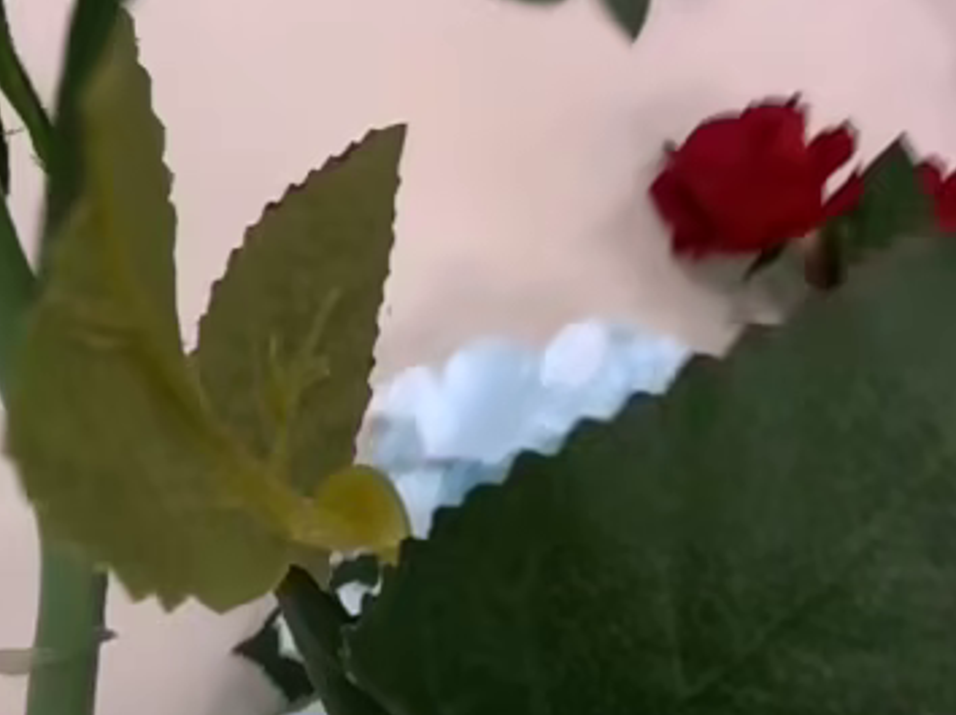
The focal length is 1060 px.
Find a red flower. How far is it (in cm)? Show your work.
Position in the image: (762, 179)
Edges: (735, 113), (780, 247)
Size in pixels = √((780 − 735)² + (247 − 113)²) = 141 px
Physical size ≈ 6.2 cm
Distance from the camera = focal length × physical size / size in pixels = 1060 × 6.2 / 141 = 46.6 cm
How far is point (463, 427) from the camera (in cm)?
34.4
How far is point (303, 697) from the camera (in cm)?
34.8
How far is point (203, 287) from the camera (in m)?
0.394
